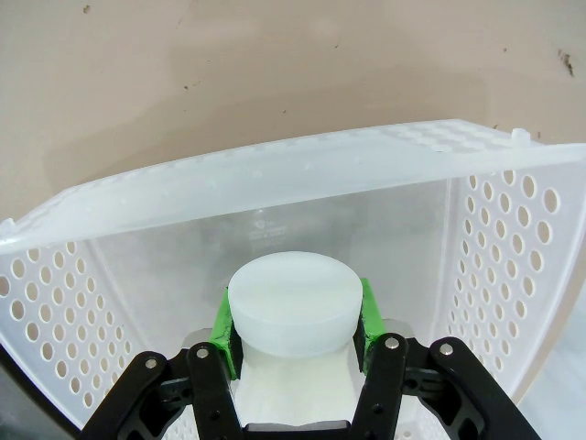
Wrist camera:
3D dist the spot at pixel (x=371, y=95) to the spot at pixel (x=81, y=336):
0.17 m
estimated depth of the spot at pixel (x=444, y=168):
0.07 m
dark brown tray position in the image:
No dark brown tray in this image
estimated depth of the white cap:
0.12 m
